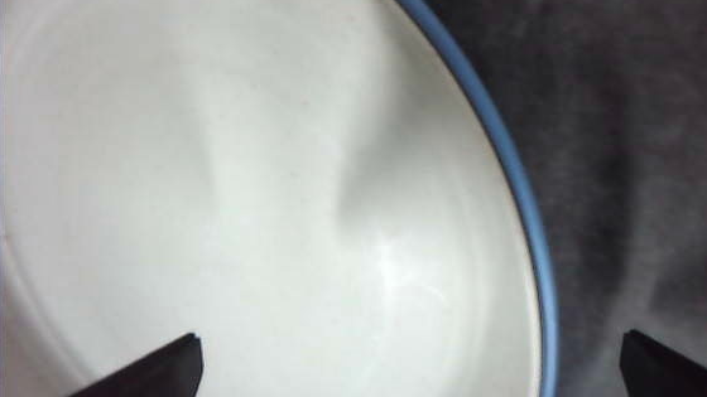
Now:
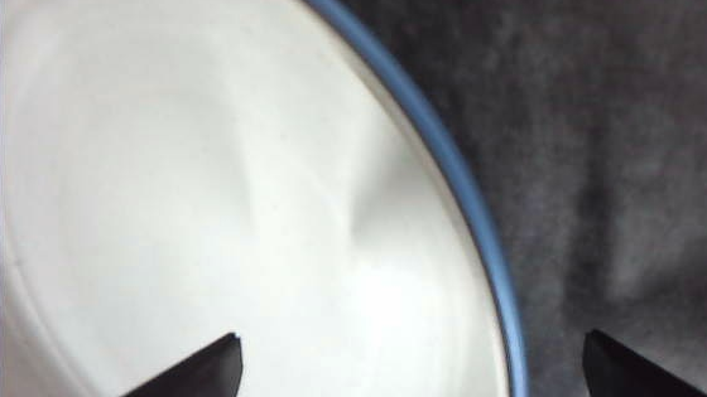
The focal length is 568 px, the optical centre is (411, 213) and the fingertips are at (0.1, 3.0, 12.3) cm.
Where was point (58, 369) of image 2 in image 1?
[48, 346]
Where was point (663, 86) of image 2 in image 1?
[687, 55]
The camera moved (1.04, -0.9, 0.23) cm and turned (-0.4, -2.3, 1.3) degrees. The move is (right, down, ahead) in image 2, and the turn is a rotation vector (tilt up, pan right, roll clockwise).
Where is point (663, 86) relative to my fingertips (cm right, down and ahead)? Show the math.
In image 1: (687, 55)
Lens distortion: small
Without the rotation = (687, 55) rotated by (0.4, 2.3, -1.3) degrees = (713, 41)
Disparity in x = 713 - 663 = 50 px
Pixels from centre = 713 - 411 = 302 px
Depth = (focal length * move right - pixels from centre * move ahead) / disparity = (568 * 1.04 - 302 * 0.23) / 50 = (590.72 - 69.46) / 50 = 521.26 / 50 = 10.4 cm
Right of the camera = (x - centre x) * depth / focal length = (663 - 411) * 10.4 / 568 = 4.6 cm
Down from the camera = (y - centre y) * depth / focal length = (86 - 213) * 10.4 / 568 = -2.3 cm
From the fingertips = (right, down, depth) - fingertips = (4.6, -2.3, 10.4) - (0.1, 3.0, 12.3) = (4.5, -5.3, -1.9) cm
Between the fingers? no
